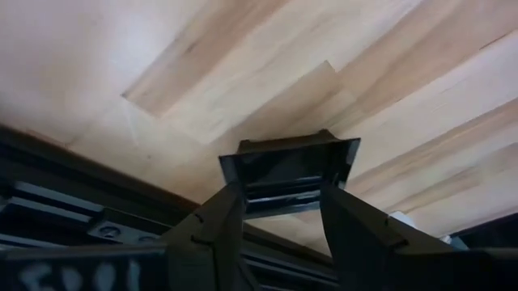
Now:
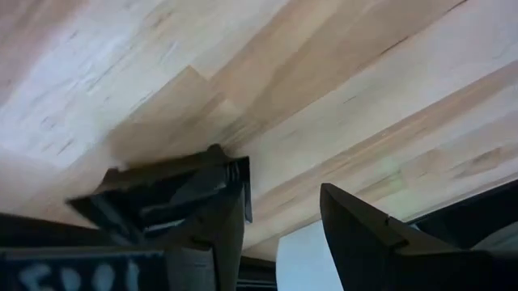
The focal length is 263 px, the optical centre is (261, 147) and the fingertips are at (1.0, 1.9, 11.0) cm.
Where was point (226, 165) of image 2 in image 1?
[335, 145]
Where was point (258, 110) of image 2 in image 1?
[366, 99]
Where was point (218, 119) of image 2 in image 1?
[333, 106]
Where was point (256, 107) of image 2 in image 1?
[366, 96]
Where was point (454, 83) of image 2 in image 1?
out of view
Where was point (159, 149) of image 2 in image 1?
[281, 130]
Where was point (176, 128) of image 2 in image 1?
[299, 113]
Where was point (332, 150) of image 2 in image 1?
[417, 140]
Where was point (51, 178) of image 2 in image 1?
[193, 153]
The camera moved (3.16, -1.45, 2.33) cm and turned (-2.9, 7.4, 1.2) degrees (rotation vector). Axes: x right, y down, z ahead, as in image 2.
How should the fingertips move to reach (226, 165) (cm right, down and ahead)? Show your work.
Same point in image 1: (335, 145)
Lens distortion: small
Without the rotation = (335, 145) rotated by (2.9, -7.4, -1.2) degrees = (299, 131)
Shift in x = 299 - 226 = 73 px
Pixels from centre = 299 - 261 = 38 px
Depth = (focal length * move right - pixels from centre * move ahead) / shift = (263 * 3.16 - 38 * 2.33) / 73 = (831.08 - 88.54) / 73 = 742.54 / 73 = 10.2 cm
Right of the camera = (x - centre x) * depth / focal length = (226 - 261) * 10.2 / 263 = -1.4 cm
Down from the camera = (y - centre y) * depth / focal length = (165 - 147) * 10.2 / 263 = 0.7 cm
From the fingertips = (right, down, depth) - fingertips = (-1.4, 0.7, 10.2) - (1.0, 1.9, 11.0) = (-2.4, -1.2, -0.8) cm
Would the fingertips close on that exact spot? maybe
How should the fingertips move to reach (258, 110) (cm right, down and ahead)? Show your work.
Same point in image 1: (366, 99)
Lens distortion: small
Without the rotation = (366, 99) rotated by (2.9, -7.4, -1.2) degrees = (328, 86)
Shift in x = 328 - 258 = 70 px
Pixels from centre = 328 - 261 = 67 px
Depth = (focal length * move right - pixels from centre * move ahead) / shift = (263 * 3.16 - 67 * 2.33) / 70 = (831.08 - 156.11) / 70 = 674.97 / 70 = 9.6 cm
Right of the camera = (x - centre x) * depth / focal length = (258 - 261) * 9.6 / 263 = -0.1 cm
Down from the camera = (y - centre y) * depth / focal length = (110 - 147) * 9.6 / 263 = -1.4 cm
From the fingertips = (right, down, depth) - fingertips = (-0.1, -1.4, 9.6) - (1.0, 1.9, 11.0) = (-1.1, -3.3, -1.4) cm
Would the fingertips close on that exact spot? no
